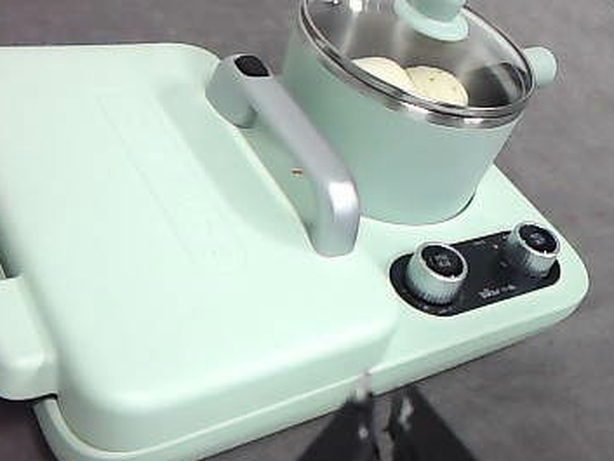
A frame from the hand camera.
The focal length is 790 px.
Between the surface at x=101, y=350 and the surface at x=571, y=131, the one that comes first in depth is the surface at x=101, y=350.
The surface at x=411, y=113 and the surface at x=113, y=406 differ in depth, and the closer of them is the surface at x=113, y=406.
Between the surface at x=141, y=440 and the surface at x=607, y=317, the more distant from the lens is the surface at x=607, y=317.
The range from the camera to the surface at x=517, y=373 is 51.0 cm.
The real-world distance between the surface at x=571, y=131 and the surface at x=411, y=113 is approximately 39.3 cm.
